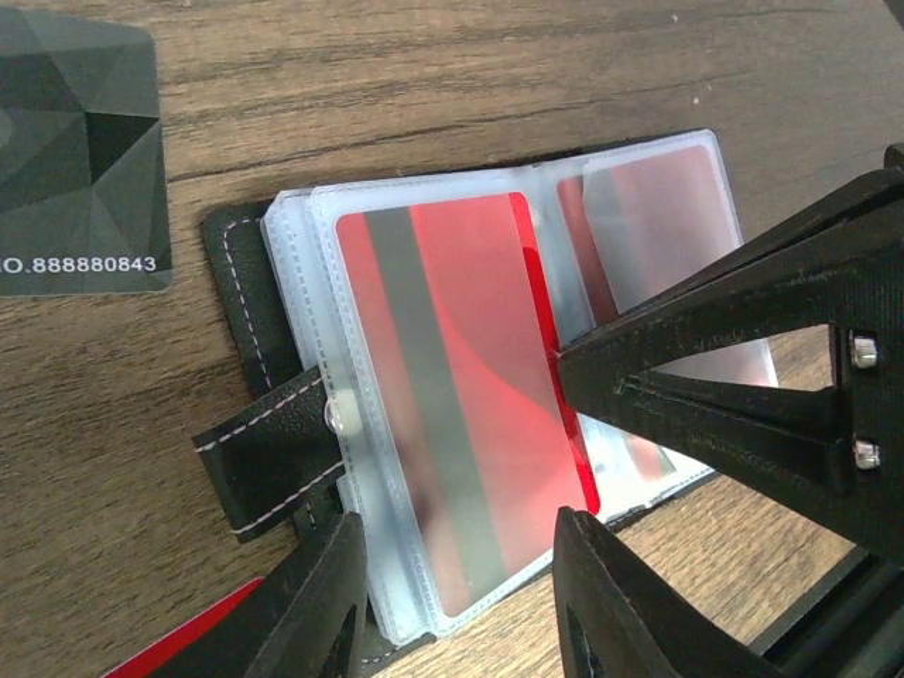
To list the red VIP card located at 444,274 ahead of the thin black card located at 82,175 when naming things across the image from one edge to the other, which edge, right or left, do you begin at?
right

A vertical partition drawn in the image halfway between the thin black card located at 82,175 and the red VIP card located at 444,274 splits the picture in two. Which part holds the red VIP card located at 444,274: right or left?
right

